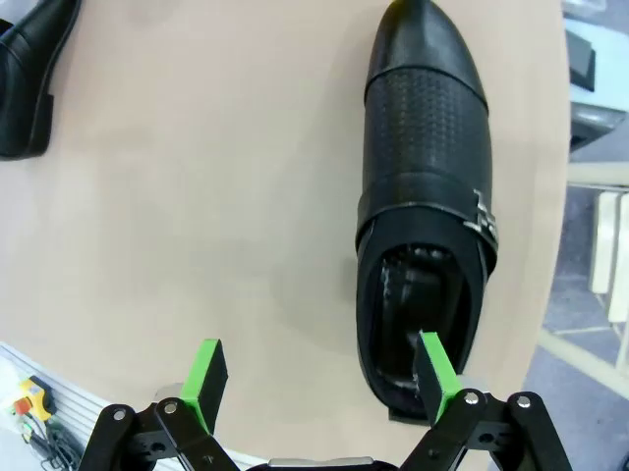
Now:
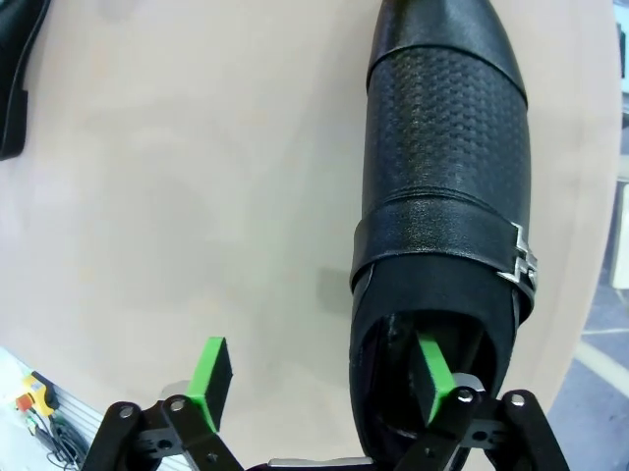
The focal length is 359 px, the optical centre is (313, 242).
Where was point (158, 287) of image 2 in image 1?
[179, 270]
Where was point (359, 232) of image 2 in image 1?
[362, 201]
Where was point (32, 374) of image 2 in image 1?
[31, 378]
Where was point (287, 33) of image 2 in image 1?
[299, 56]
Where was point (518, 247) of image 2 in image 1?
[479, 207]
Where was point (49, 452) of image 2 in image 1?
[43, 460]
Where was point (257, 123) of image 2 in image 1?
[274, 128]
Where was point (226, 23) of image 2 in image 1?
[248, 45]
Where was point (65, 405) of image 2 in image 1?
[62, 410]
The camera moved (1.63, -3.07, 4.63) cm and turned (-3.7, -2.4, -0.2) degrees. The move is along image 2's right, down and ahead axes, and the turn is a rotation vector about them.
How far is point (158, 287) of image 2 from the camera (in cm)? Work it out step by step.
In image 1: (179, 270)
Lens distortion: too large to triangulate
Depth ≈ 26.7 cm
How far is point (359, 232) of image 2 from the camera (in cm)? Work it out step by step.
In image 1: (362, 201)
Lens distortion: small
Corrected for the turn = (362, 201) rotated by (3.7, 2.4, 0.2) degrees = (378, 177)
Disparity in y = 177 − 232 = -55 px
Pixels from centre = 177 − 242 = -65 px
Depth = (focal length × move down − pixels from centre × move ahead) ÷ disparity = (359 × (-3.07) − (-65) × 4.63) ÷ (-55) = (-1102.13 − (-300.95)) ÷ (-55) = -801.18 ÷ (-55) = 14.6 cm
